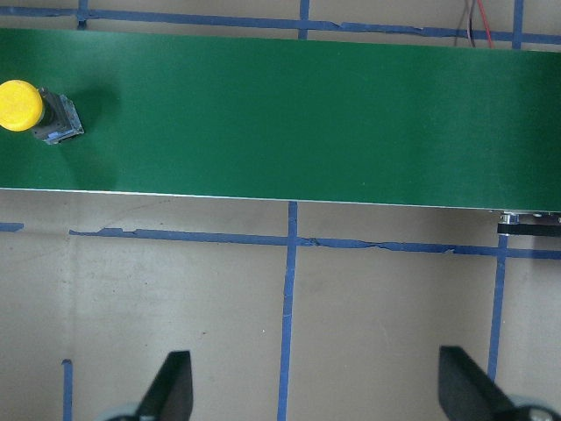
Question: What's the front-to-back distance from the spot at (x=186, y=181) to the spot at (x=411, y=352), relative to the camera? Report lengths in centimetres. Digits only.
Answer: 8.3

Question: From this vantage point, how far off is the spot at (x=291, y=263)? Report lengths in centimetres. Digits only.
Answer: 46.0

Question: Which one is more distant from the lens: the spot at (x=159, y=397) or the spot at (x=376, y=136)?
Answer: spot at (x=376, y=136)

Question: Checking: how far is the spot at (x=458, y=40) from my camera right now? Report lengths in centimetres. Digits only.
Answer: 44.5

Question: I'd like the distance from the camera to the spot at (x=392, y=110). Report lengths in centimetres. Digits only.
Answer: 38.1

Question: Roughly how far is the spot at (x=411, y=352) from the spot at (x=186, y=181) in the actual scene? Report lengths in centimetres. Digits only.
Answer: 31.5

